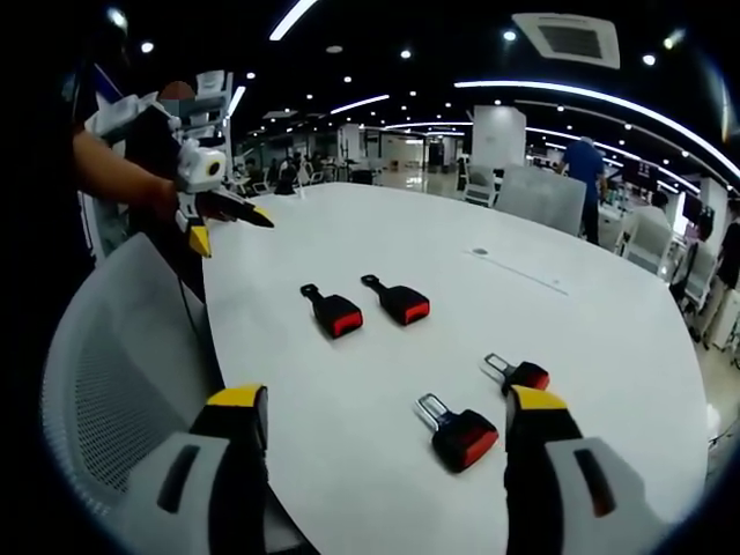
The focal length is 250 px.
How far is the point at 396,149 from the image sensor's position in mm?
5774

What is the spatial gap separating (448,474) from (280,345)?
0.838 ft

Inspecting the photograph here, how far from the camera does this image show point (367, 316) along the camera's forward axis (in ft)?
1.192

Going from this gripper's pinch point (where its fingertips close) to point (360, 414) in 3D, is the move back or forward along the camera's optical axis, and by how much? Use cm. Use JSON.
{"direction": "forward", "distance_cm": 9.6}

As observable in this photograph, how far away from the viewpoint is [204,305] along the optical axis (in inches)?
14.97

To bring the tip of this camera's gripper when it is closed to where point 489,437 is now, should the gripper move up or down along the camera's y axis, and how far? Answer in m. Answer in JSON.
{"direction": "down", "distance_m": 0.071}

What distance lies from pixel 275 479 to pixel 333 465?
2.22 inches

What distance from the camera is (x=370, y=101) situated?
16.205 feet

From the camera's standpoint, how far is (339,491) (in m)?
0.148

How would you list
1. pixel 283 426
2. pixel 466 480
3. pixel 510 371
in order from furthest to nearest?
pixel 510 371 → pixel 283 426 → pixel 466 480

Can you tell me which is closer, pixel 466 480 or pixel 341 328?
pixel 466 480

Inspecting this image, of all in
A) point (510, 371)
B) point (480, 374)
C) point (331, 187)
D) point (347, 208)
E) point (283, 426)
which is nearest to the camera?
point (283, 426)

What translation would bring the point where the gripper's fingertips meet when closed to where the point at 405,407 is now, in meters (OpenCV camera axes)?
(0.024, 0.066, 0.103)

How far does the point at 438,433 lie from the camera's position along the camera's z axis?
183 millimetres

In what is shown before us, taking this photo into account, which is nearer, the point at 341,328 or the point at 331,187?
the point at 341,328

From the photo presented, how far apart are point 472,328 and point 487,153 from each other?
5483 millimetres

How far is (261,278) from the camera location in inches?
18.31

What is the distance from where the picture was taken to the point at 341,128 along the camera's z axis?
5.612 meters

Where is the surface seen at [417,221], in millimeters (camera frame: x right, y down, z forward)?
(136, -213, 813)

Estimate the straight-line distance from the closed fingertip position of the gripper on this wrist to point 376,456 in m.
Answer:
0.109

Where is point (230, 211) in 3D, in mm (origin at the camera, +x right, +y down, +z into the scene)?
(-240, -118, 333)

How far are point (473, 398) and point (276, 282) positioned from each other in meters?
0.392

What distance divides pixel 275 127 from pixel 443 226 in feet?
22.327

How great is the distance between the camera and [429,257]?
0.550 metres

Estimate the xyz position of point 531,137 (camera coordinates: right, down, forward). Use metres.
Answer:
(4.134, -3.965, 4.757)

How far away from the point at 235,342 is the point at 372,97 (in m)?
6.525
